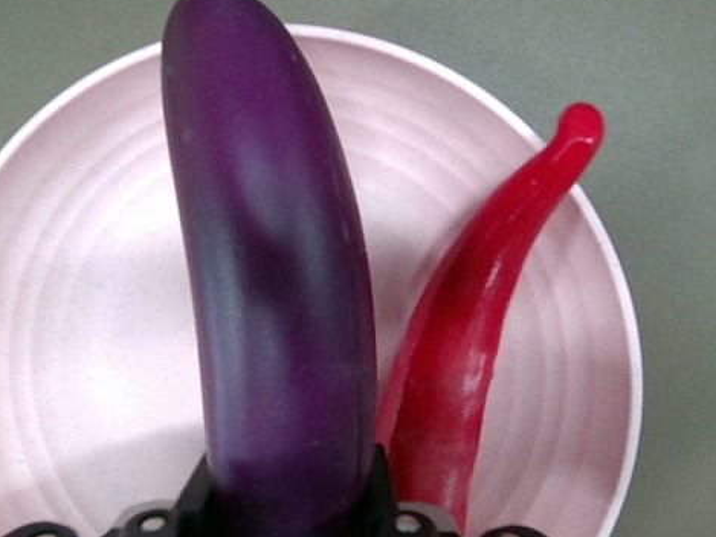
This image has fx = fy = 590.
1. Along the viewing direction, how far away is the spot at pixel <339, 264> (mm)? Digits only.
114
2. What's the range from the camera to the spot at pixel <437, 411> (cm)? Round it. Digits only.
16
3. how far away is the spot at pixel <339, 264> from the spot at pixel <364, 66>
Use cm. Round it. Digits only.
7
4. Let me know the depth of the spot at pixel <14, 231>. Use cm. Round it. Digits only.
17
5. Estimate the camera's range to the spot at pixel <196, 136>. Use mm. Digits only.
110
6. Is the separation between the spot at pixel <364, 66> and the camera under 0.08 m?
no
